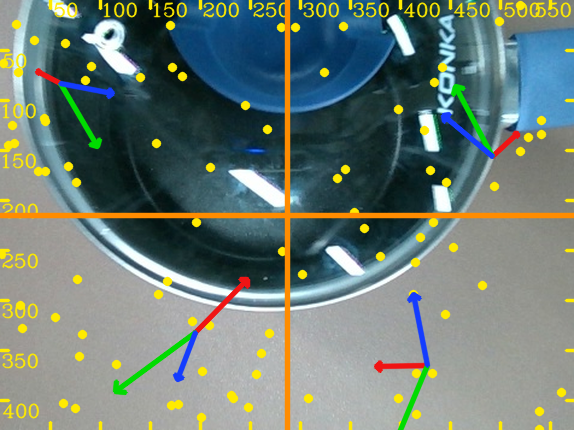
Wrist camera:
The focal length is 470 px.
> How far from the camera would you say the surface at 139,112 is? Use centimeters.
17.9
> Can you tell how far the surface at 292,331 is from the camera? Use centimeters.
25.2
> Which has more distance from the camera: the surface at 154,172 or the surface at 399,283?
surface at 399,283
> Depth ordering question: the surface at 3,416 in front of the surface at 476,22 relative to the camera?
no
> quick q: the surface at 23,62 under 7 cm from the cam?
no
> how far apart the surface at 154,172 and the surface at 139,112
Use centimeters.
2.5
